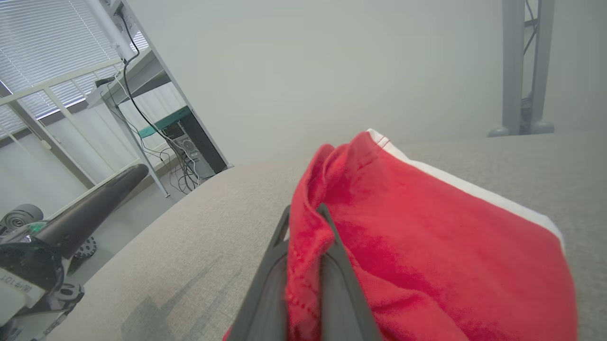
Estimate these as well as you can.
Input: What's the camera depth reading for the surface at [537, 176]?
Output: It's about 19.4 centimetres away.
Input: What's the camera depth reading for the surface at [348, 51]?
Output: It's about 57.1 centimetres away.
Input: What's the camera depth reading for the surface at [171, 36]?
Output: It's about 77.2 centimetres away.
Input: What's the camera depth reading for the surface at [552, 181]?
Output: It's about 18.3 centimetres away.
